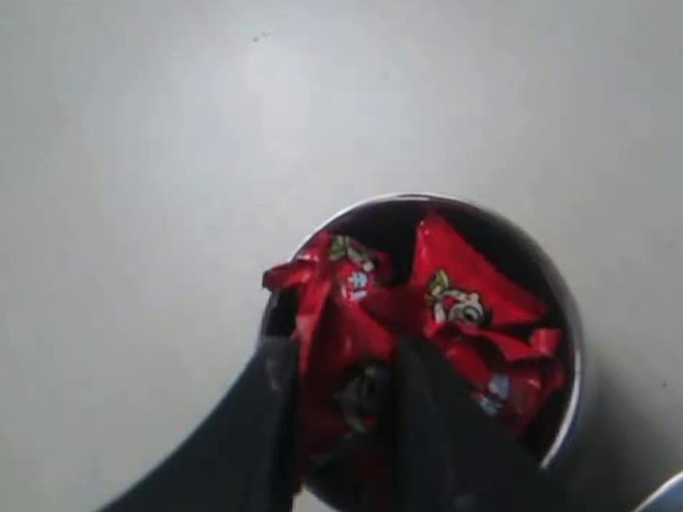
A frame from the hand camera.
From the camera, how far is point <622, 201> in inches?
8.4 inches
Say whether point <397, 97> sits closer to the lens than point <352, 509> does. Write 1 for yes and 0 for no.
0
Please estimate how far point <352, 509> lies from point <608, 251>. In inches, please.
4.8 inches
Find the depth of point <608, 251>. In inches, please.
8.3 inches
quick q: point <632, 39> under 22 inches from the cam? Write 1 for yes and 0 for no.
1
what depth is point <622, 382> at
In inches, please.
7.9 inches
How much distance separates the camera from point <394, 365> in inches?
4.5 inches
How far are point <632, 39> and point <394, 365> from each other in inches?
6.7 inches
